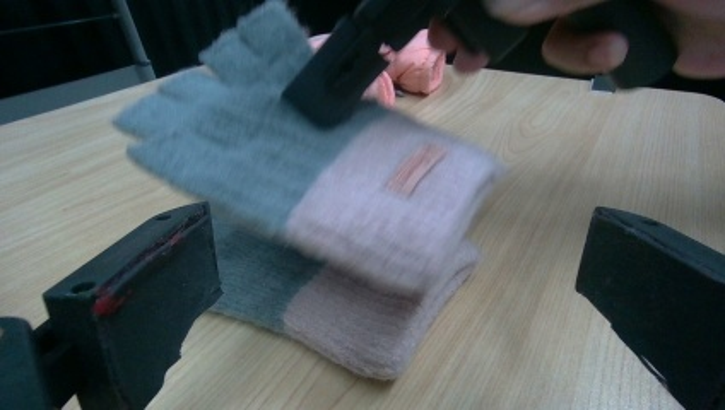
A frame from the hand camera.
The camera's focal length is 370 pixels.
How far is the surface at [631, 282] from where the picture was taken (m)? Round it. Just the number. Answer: 0.08
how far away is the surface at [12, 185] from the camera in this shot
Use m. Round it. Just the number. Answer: 0.28
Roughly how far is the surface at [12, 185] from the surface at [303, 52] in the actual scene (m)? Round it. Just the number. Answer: 0.26
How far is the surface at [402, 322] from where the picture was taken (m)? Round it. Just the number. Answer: 0.15
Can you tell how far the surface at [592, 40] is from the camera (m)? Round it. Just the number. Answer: 0.14
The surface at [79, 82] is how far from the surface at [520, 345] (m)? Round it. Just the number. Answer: 1.76
